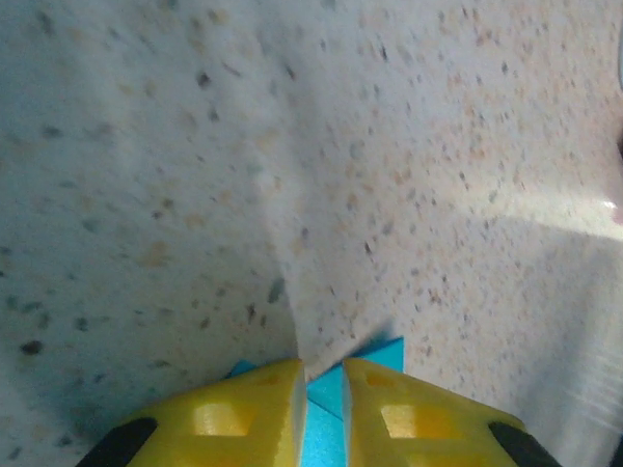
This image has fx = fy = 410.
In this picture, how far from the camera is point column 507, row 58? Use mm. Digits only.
114
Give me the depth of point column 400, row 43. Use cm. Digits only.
8.6
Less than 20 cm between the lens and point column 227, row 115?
yes
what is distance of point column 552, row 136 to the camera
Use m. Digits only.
0.148
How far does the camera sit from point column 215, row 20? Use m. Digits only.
0.060
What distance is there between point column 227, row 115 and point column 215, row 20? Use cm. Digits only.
1.4
